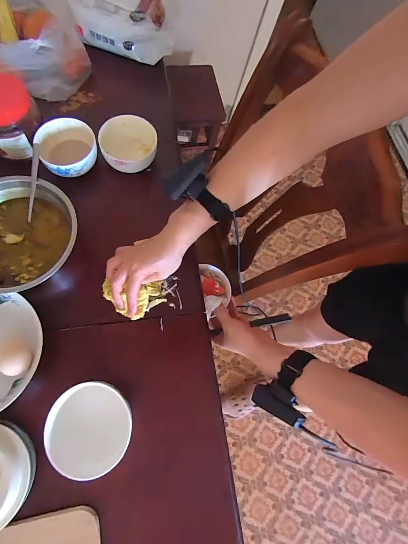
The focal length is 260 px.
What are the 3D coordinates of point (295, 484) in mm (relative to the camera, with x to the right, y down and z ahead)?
(355, 868, 1138)

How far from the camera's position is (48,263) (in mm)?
397

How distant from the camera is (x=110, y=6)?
1.758ft

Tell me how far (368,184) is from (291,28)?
1.027 feet

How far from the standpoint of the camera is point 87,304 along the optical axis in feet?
1.53

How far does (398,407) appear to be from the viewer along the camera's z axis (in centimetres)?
32.2

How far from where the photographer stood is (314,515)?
111.4 cm

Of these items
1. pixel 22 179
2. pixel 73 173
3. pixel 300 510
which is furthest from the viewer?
pixel 300 510

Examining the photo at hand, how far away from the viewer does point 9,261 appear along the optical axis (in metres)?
0.38

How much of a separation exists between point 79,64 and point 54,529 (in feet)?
2.71

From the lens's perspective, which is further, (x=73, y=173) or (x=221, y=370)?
(x=221, y=370)

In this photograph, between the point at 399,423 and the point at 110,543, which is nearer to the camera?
the point at 399,423

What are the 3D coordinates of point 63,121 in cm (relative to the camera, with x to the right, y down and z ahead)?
(-26.5, -28.1, 44.8)

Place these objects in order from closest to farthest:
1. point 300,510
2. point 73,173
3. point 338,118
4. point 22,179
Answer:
point 338,118, point 22,179, point 73,173, point 300,510

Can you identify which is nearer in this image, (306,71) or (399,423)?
(399,423)

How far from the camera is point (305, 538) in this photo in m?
1.09

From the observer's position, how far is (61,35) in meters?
0.47

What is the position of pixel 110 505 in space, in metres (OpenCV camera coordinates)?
(-0.137, 0.328, 0.360)

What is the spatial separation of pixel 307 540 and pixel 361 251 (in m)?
1.29

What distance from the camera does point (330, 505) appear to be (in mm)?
1138

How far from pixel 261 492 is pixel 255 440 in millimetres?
184

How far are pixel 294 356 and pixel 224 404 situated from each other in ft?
2.78

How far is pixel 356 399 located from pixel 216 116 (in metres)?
1.07
